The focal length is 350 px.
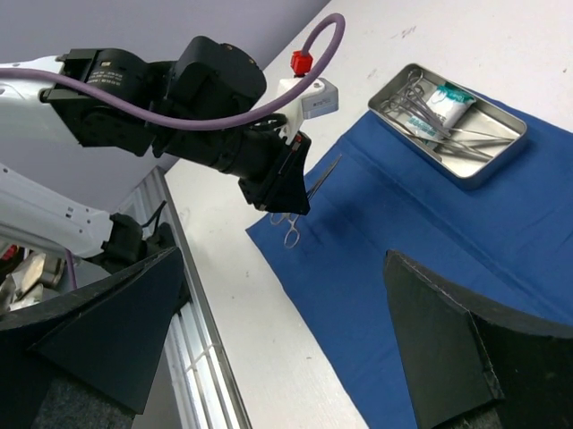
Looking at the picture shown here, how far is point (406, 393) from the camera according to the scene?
13.73 inches

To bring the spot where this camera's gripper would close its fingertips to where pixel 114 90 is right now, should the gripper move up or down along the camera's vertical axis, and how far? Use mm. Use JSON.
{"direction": "up", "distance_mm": 116}

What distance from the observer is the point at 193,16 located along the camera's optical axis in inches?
26.76

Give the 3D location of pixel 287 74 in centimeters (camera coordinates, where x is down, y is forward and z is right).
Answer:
(-27.7, 70.0, -1.1)

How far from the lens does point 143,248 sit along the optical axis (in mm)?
598

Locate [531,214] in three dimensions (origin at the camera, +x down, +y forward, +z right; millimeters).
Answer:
(1, 354, 242)

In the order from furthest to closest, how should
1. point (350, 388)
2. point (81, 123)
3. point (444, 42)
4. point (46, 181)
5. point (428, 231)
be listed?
point (46, 181) > point (444, 42) > point (428, 231) > point (350, 388) > point (81, 123)

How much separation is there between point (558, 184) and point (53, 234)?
24.25 inches

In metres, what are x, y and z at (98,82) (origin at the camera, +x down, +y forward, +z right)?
(-0.105, 0.279, -0.156)

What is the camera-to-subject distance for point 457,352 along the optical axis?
81 millimetres

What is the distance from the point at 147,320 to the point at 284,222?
1.387 ft

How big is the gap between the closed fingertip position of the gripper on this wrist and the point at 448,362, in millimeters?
79

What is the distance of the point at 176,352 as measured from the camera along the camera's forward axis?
0.549 meters

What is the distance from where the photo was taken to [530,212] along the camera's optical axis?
13.99 inches

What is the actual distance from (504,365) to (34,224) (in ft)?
1.800

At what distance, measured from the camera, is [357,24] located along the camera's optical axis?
0.641 metres

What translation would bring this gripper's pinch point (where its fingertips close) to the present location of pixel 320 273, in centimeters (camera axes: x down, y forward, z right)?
(6.1, 31.4, 4.1)

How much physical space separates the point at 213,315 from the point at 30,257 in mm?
679

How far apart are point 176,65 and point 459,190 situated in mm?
327

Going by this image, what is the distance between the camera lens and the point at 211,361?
19.80 inches

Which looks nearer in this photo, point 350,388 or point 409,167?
point 350,388

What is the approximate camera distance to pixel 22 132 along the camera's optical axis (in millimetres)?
311

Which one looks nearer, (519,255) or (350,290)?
(519,255)

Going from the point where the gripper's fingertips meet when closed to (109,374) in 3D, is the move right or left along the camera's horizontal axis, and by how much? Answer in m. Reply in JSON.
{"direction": "left", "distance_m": 0.043}

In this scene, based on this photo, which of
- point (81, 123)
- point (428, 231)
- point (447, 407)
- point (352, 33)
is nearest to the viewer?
point (447, 407)

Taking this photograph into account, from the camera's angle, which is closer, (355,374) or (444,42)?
(355,374)

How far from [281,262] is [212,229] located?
181 millimetres
